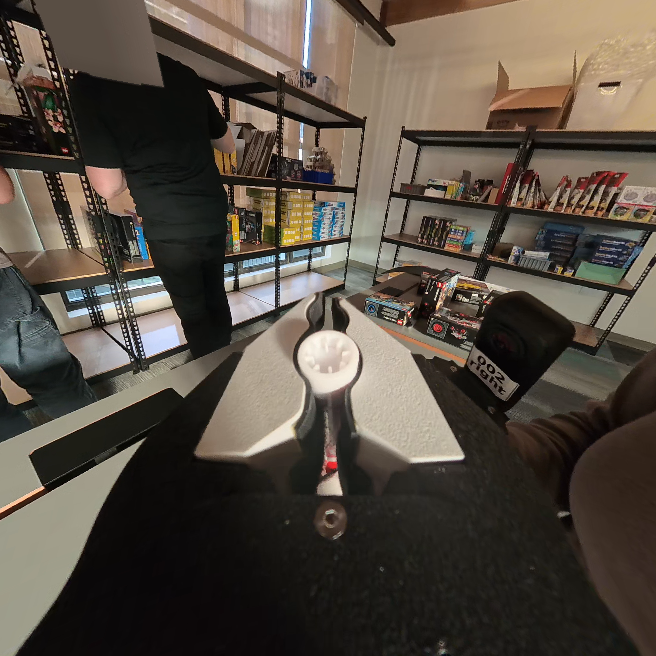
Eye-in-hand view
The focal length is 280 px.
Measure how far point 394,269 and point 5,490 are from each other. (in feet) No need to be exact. The distance is about 7ft.
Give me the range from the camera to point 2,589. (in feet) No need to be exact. Depth: 1ft.
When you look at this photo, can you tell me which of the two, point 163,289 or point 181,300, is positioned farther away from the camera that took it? Point 163,289 is farther.
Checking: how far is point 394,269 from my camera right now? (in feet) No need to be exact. 7ft, roughly.
